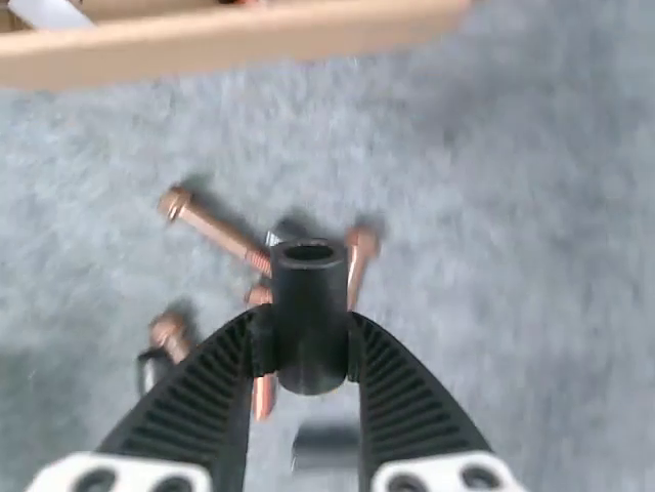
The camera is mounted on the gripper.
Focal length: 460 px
How far away from the viewer does the loose copper bolts at 210,224 sit?
A. 596 millimeters
B. 213 millimeters
C. 128 millimeters
D. 357 millimeters
Answer:
B.
Distance of the upright black sleeve at 307,308 from camera < 70 millimeters?
A. No
B. Yes
Answer:
A.
In terms of distance from the camera, does the point at 105,409 exceed the point at 221,376?
A. Yes
B. No
Answer:
A.
What's the camera's distance to the point at 364,204?
A. 220 millimeters
B. 137 millimeters
C. 85 millimeters
Answer:
A.
camera-to-point at 527,468 minus camera-to-point at 33,64?
A. 35 millimeters
B. 90 millimeters
C. 56 millimeters
D. 22 millimeters
Answer:
B.
I'd like the distance from the camera to the point at 133,231.
A. 225 millimeters
B. 121 millimeters
Answer:
A.
Can you tell how far the point at 271,425 is from the camera?
A. 246 millimeters
B. 402 millimeters
Answer:
A.
